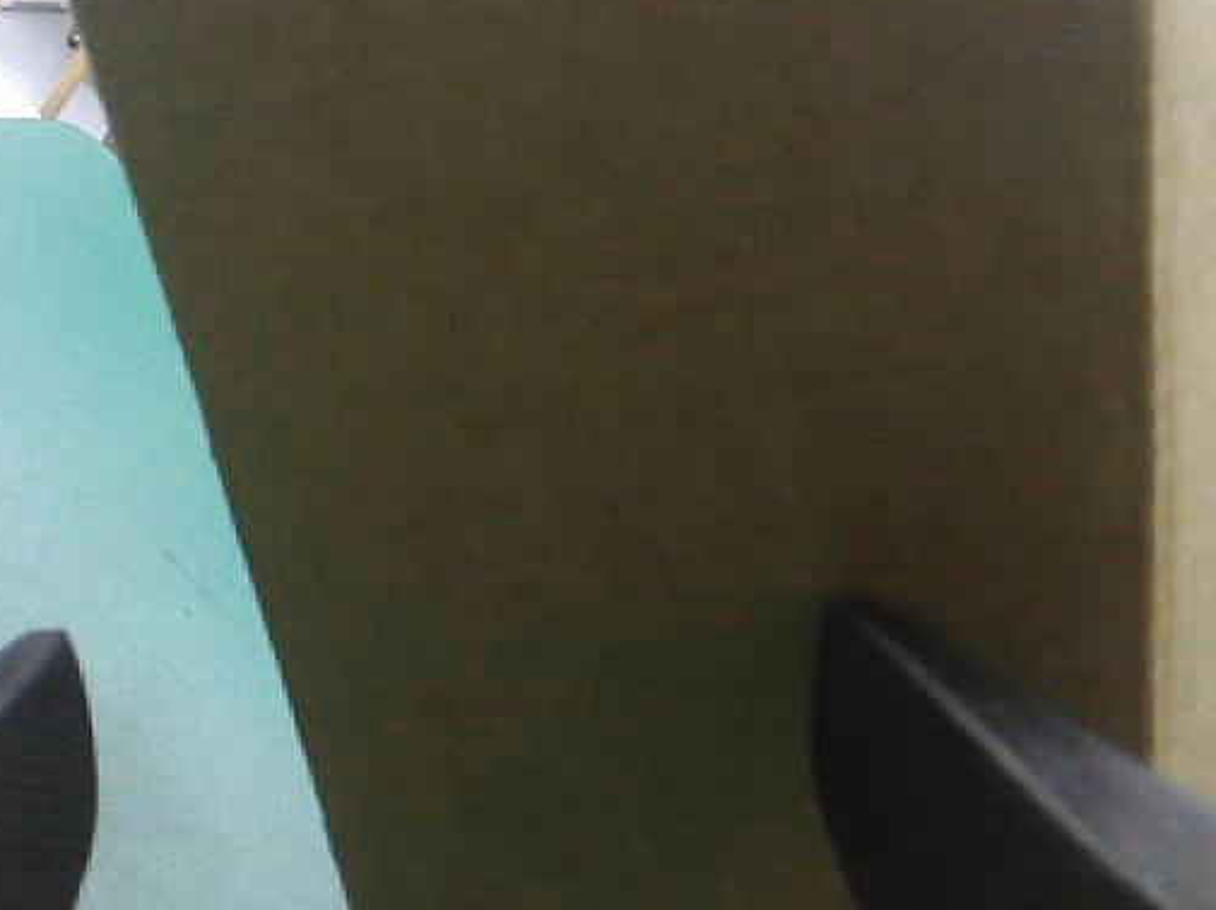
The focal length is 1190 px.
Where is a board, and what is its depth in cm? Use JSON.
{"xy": [639, 403], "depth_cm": 11.7}
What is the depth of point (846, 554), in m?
0.117
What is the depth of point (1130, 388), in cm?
10.2
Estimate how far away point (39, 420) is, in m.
0.652
